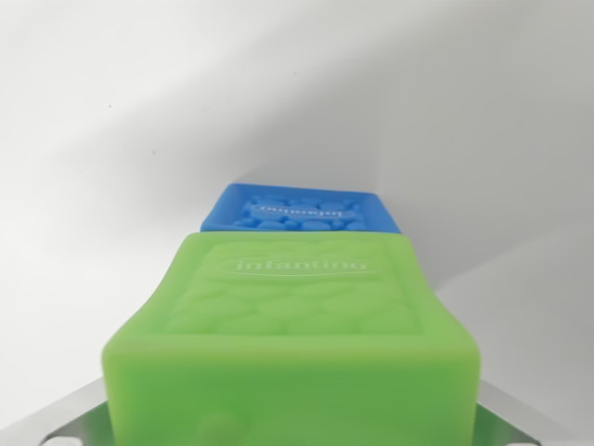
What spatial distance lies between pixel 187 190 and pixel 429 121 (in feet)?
0.287

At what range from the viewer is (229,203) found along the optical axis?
142 millimetres

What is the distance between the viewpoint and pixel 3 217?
0.558 feet

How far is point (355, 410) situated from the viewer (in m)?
0.072

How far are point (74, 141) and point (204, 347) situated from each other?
0.400 feet

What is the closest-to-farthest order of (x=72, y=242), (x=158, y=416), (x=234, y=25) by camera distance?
(x=158, y=416) < (x=234, y=25) < (x=72, y=242)

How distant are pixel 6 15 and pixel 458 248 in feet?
0.562

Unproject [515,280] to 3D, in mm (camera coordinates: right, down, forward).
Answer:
(79, 21, 177)

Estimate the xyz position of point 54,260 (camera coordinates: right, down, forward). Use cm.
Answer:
(-9.2, 1.3, 17.5)

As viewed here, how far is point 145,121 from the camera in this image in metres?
0.160

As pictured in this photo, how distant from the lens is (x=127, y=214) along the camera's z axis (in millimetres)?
170

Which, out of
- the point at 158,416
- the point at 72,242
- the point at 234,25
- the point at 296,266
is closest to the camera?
the point at 158,416

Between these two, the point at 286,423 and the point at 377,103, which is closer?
the point at 286,423

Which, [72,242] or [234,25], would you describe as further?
[72,242]

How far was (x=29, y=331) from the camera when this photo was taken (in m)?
0.183

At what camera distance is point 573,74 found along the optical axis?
156 millimetres

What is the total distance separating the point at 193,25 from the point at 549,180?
13.2cm

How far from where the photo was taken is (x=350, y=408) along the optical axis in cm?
7.2

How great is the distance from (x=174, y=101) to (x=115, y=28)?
0.028 metres

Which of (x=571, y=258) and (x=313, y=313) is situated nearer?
(x=313, y=313)

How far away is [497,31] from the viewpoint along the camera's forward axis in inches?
5.98

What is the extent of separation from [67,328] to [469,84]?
0.564ft

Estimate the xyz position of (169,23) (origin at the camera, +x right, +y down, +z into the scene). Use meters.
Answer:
(-0.043, -0.064, 0.151)
